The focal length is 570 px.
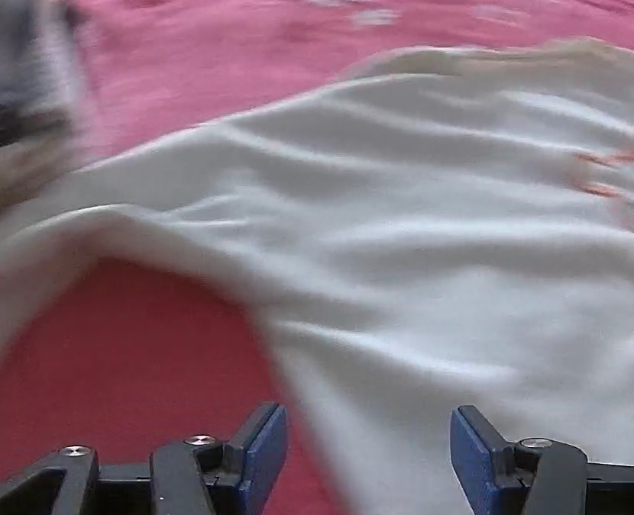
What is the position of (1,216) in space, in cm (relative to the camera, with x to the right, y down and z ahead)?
(-15.6, -2.2, 25.2)

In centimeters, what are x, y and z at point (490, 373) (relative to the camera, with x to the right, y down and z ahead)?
(7.3, 4.9, 23.2)

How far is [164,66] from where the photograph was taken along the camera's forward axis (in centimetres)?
40.4

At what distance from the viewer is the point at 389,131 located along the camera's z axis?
333 mm

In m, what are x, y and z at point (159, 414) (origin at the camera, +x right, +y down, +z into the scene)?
(-0.062, 0.060, 0.212)

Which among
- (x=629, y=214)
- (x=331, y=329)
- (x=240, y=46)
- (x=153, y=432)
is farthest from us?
(x=240, y=46)

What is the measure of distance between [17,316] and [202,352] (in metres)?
0.086

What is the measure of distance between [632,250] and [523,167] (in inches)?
3.43

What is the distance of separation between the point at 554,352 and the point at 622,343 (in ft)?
0.128

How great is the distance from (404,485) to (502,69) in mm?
331

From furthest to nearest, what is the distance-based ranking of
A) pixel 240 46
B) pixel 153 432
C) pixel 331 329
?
1. pixel 240 46
2. pixel 331 329
3. pixel 153 432

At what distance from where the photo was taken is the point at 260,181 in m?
0.292

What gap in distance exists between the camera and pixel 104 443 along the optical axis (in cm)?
20.1

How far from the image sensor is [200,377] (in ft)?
0.742

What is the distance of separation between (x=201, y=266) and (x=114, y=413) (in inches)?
2.91

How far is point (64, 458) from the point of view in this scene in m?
0.091

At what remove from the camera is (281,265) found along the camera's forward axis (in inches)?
10.04

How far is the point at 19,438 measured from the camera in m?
0.197

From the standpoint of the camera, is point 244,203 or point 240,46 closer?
point 244,203

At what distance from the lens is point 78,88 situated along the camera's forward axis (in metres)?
0.298

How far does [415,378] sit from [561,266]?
0.113 meters

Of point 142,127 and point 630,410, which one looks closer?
point 630,410

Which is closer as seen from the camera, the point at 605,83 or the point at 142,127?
the point at 142,127
